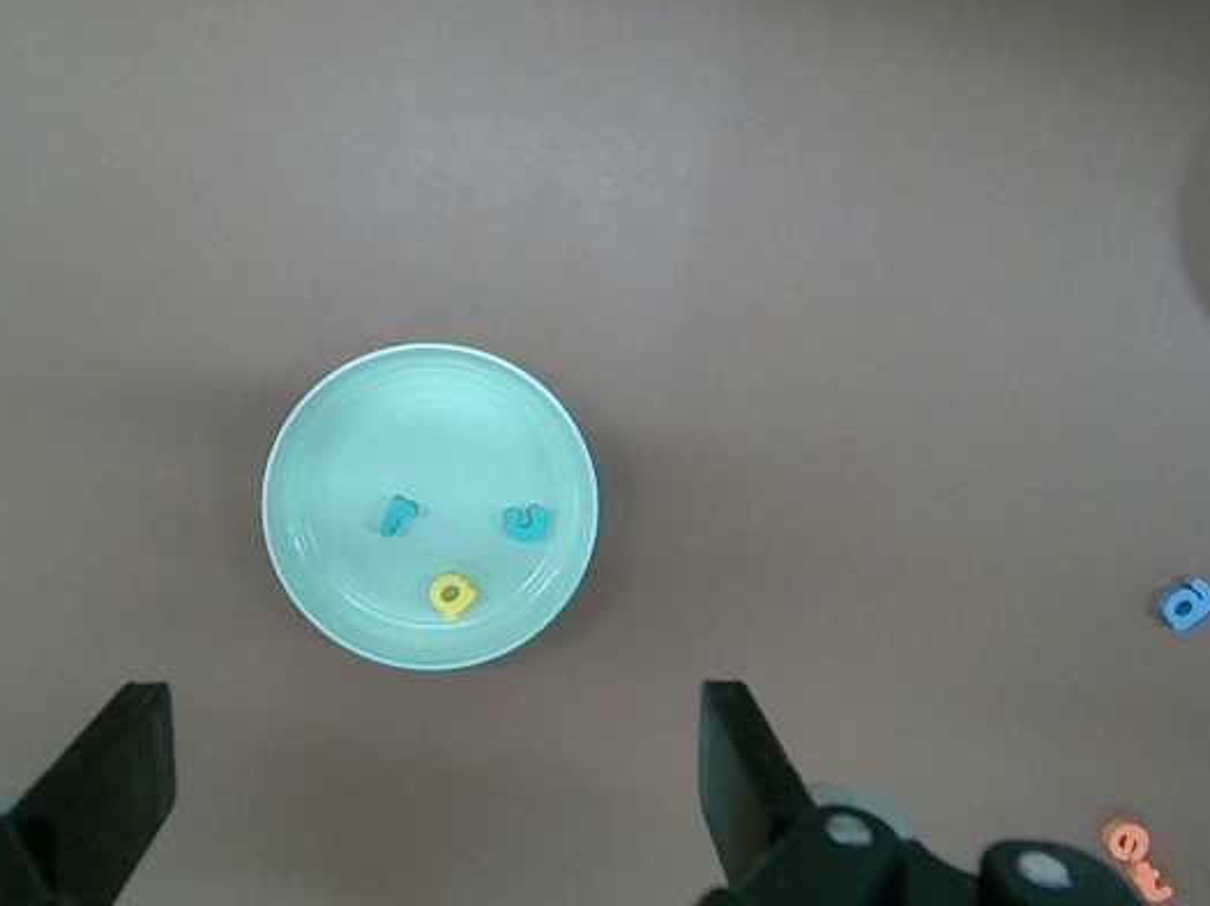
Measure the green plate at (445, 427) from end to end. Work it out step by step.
Real size: about 19.7 cm
Endpoints: (263, 507), (598, 507)
Apparent size = 598 - 263 = 335 px
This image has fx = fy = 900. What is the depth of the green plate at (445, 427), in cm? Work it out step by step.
Depth = focal length * real size / apparent size = 900 * 19.7 / 335 = 52.9 cm
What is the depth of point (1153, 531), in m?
0.561
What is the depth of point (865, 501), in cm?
55.6
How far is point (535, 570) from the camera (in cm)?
54.7
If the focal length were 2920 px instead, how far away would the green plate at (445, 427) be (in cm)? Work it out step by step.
Depth = focal length * real size / apparent size = 2920 * 19.7 / 335 = 171.7 cm
